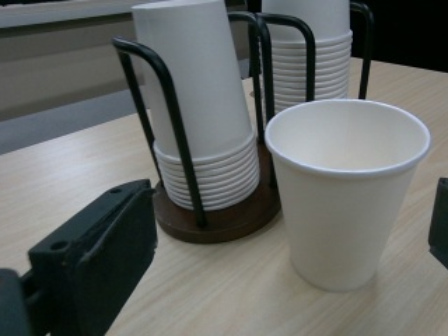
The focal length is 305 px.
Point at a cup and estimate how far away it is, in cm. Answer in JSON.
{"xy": [346, 189], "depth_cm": 12.2}
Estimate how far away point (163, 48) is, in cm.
16.5
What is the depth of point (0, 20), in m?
0.863
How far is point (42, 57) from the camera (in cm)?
109.8
